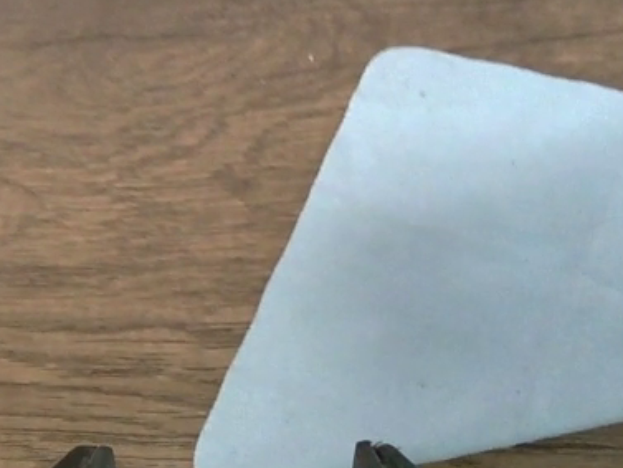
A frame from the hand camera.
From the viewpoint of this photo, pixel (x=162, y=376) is 7.1 inches away.
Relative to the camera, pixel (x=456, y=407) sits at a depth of 6.3 inches.
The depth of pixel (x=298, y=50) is 8.2 inches.
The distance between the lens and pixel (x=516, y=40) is 7.7 inches.
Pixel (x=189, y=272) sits 7.4 inches from the camera.
